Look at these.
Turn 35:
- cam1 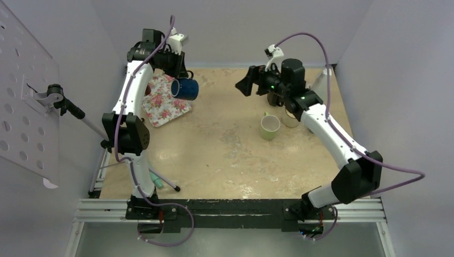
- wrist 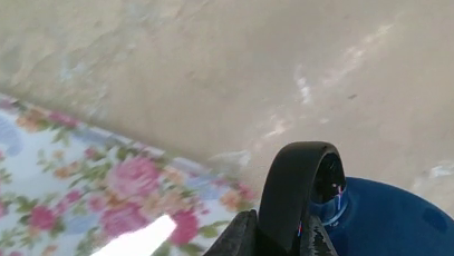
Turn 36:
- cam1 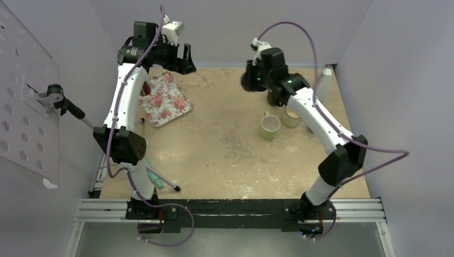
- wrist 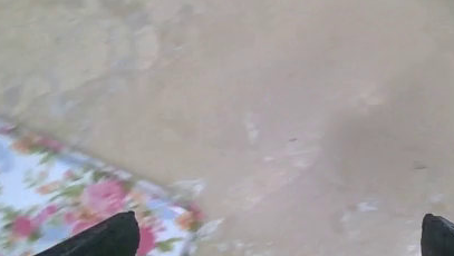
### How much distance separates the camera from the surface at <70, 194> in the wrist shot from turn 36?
43.2 centimeters.

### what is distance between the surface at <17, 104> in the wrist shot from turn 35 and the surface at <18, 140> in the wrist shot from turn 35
2.7 centimeters.

